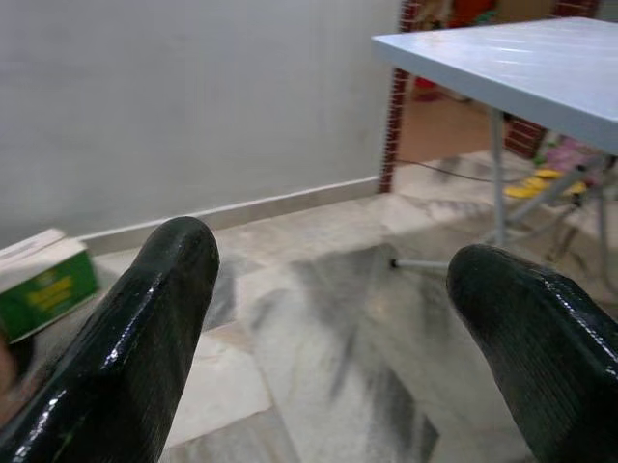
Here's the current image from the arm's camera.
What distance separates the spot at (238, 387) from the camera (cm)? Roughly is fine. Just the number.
99

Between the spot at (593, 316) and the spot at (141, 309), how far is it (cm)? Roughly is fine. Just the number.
8

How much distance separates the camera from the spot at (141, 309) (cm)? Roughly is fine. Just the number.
7

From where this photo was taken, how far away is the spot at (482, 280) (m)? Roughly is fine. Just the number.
0.09

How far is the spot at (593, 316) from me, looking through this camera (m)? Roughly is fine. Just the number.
0.07

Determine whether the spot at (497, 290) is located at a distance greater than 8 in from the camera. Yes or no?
No

